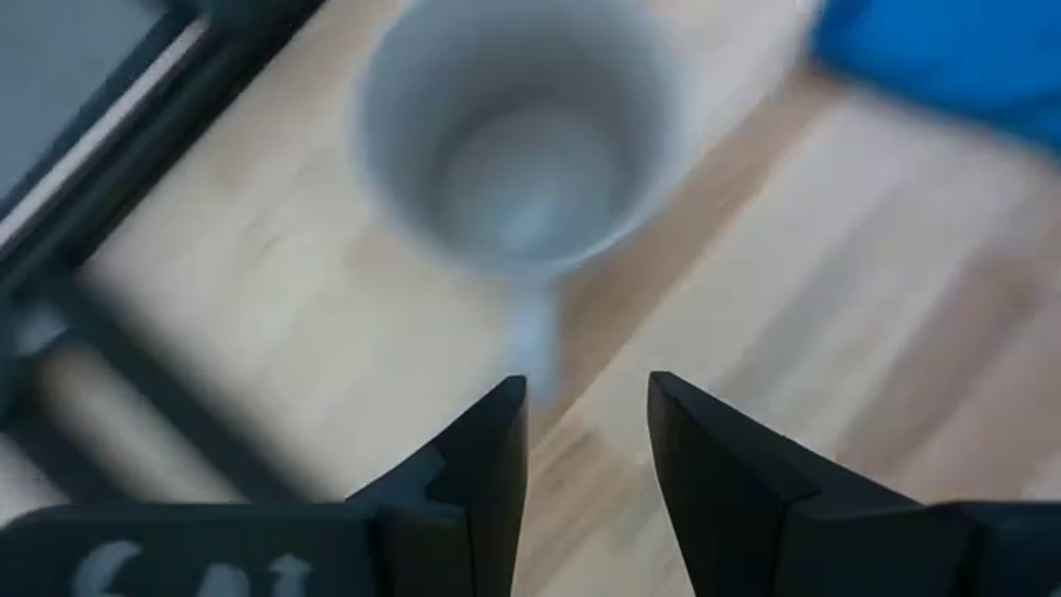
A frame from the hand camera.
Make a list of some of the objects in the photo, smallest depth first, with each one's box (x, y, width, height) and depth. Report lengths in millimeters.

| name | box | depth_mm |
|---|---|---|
| blue cloth | [812, 0, 249, 153] | 244 |
| black metal frame | [0, 0, 322, 504] | 252 |

